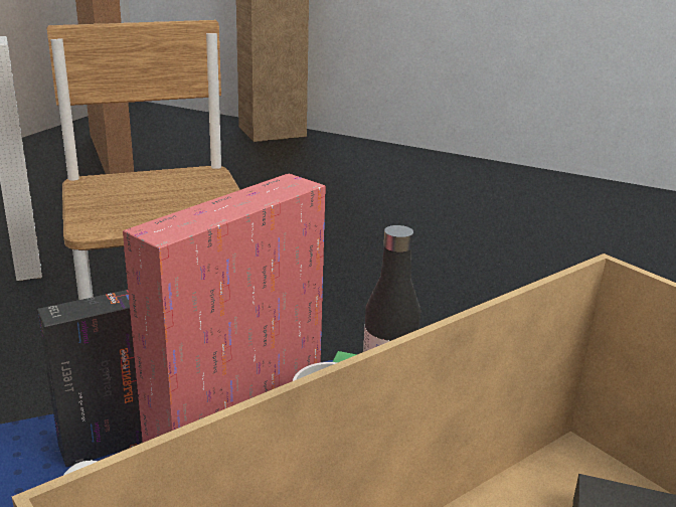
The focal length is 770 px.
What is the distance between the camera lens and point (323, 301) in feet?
7.86

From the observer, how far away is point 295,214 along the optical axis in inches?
30.16

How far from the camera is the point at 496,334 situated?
71.8 centimetres

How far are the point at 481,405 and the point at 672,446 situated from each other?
0.20 metres

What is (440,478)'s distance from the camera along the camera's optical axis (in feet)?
2.45

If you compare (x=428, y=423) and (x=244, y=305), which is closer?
(x=428, y=423)

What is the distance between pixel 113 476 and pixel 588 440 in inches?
22.41

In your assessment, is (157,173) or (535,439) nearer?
(535,439)

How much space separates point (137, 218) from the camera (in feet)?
5.82

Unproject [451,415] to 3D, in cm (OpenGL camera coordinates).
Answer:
(10.4, -15.0, -72.0)

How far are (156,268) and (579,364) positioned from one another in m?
0.47

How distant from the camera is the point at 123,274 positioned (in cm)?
251.1

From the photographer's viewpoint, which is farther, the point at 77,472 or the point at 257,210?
the point at 257,210

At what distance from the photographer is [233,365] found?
765 mm

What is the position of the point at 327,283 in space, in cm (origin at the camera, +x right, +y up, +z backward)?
(-3.5, -9.6, -250.5)

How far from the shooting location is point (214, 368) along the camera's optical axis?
74.4 centimetres

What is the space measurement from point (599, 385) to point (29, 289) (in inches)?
78.66

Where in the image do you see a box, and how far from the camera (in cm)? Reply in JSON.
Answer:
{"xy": [92, 375], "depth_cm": 77.1}
